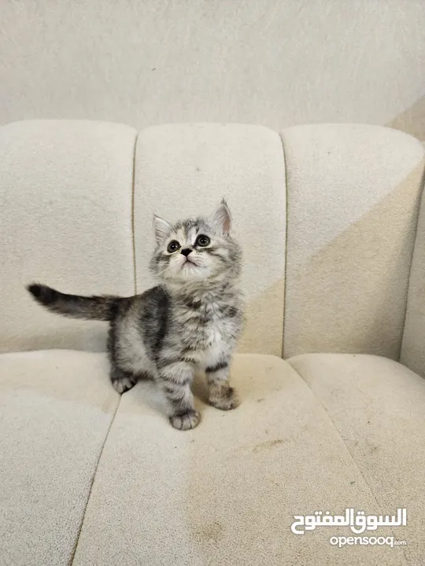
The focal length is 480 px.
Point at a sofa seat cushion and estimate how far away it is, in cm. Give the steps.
Location: (227, 482)
Opposite edges: (90, 498), (356, 468)
Apparent size = √((356 − 90)² + (498 − 468)²) = 268 px
Physical size ≈ 24.6 cm
Distance from the camera = focal length × physical size / apparent size = 480 × 24.6 / 268 = 44.1 cm
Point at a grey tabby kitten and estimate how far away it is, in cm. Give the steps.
Location: (174, 315)
Opposite edges: (122, 392), (223, 200)
Apparent size = √((223 − 122)² + (392 − 200)²) = 217 px
Physical size ≈ 24.3 cm
Distance from the camera = focal length × physical size / apparent size = 480 × 24.3 / 217 = 53.8 cm
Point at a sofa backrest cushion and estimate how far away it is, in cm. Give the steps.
Location: (349, 236)
Opposite edges: (341, 350), (356, 124)
Apparent size = √((356 − 341)² + (350 − 124)²) = 226 px
Physical size ≈ 30.8 cm
Distance from the camera = focal length × physical size / apparent size = 480 × 30.8 / 226 = 65.4 cm
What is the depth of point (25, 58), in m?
0.70
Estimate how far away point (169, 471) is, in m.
0.46
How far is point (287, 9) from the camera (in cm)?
68.8
